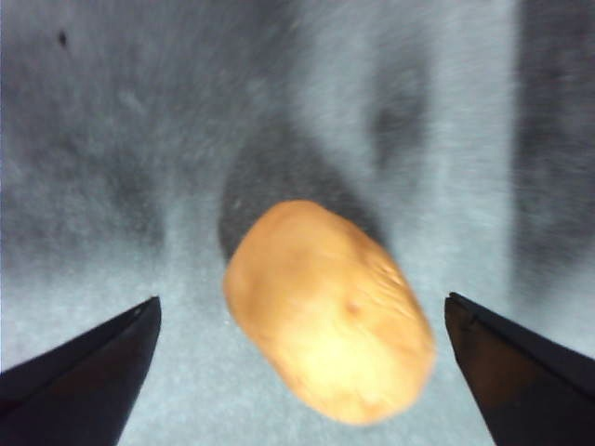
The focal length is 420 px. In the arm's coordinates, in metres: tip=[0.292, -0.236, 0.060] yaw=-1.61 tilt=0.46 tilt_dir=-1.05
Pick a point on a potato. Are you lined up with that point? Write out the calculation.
Potato: at (317, 295)
Where the gripper would land: (304, 308)
Gap right in the picture ≈ 0.002 m
Gap up in the picture ≈ 0.005 m
Picture right, in the arm's axes = (cos(yaw), sin(yaw)) = (cos(-1.61), sin(-1.61)) = (-0.039, -0.999)
Picture up, in the arm's axes = (-sin(yaw), cos(yaw)) = (0.999, -0.039)
Move = gap right × picture right + gap up × picture up = 0.002 × (-0.039, -0.999) + 0.005 × (0.999, -0.039) = (0.005, -0.002) m
Target = tip + move = (0.292, -0.236) + (0.005, -0.002) = (0.297, -0.238) m
Length of the move = √(0.005² + (-0.002)²) = 0.005 m
Lined up (within 0.02 m)? 0.005 < 0.02, so yes
